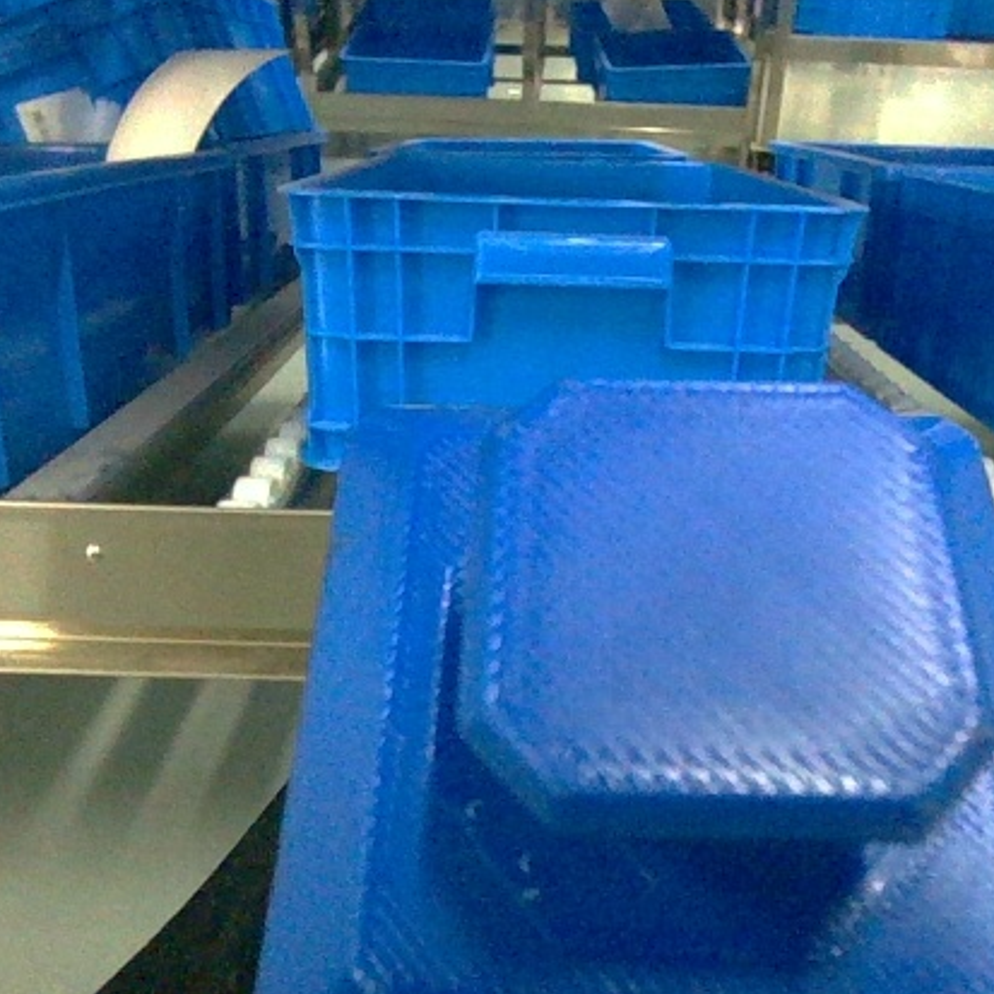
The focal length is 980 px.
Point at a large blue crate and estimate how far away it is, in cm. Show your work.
Position in the image: (475, 277)
Endpoints: (307, 318), (861, 215)
Size in pixels = √((861 - 307)² + (318 - 215)²) = 563 px
Real size ≈ 30.3 cm
Distance from the camera = focal length · real size / size in pixels = 980 · 30.3 / 563 = 52.7 cm
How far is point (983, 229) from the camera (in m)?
0.702
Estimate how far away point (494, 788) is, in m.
0.066
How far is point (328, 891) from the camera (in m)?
0.063
